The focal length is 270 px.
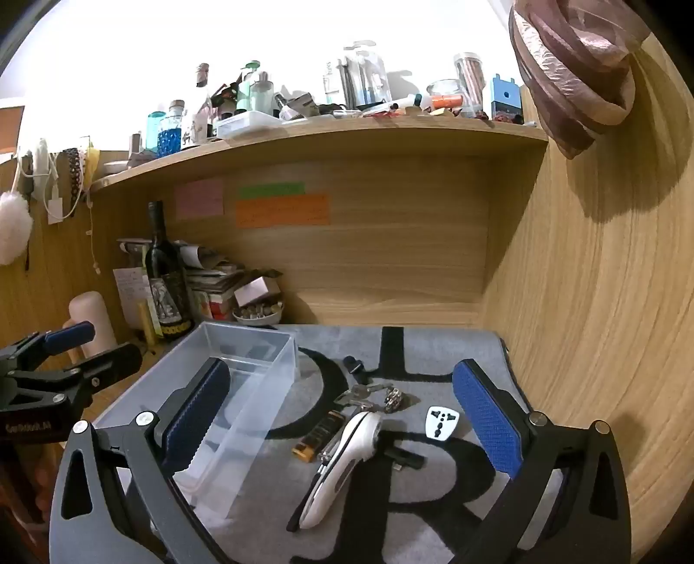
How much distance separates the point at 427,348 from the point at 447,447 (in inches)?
8.17

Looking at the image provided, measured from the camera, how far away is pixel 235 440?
19.9 centimetres

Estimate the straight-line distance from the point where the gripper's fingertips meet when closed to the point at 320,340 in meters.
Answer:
0.362

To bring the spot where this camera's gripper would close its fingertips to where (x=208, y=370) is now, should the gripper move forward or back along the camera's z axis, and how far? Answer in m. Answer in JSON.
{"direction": "back", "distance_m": 0.039}

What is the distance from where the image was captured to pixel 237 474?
0.197 m

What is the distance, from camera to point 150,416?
61mm

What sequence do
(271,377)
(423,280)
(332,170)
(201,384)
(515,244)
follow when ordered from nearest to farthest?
(201,384), (271,377), (515,244), (332,170), (423,280)

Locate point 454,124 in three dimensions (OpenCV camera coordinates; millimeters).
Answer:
(127, -181, 237)

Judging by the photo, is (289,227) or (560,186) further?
(289,227)

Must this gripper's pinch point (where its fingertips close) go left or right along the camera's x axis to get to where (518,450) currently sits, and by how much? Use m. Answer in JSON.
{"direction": "right", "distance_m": 0.050}

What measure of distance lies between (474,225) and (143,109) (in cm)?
92.7

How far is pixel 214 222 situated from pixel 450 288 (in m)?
0.538

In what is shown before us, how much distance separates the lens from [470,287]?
0.511m

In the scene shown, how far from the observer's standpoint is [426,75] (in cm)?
39.7

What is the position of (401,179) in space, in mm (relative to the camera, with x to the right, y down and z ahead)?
(114, -203, 466)

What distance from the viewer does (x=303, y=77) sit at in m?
0.397

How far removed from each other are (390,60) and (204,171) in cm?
44.2

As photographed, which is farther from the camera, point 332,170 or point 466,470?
point 332,170

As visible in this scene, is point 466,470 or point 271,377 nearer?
point 466,470

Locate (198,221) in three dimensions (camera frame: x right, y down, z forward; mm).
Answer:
(-334, -158, 556)

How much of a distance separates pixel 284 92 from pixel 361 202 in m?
0.282

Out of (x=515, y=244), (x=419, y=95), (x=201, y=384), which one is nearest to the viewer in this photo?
(x=201, y=384)

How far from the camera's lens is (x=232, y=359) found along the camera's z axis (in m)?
0.401

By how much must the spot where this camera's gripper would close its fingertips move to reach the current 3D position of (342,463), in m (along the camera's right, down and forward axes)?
(0.001, 0.131, 0.086)

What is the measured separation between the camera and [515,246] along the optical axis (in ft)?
1.153

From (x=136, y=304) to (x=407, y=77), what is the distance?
736mm

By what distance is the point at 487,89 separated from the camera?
0.873 feet
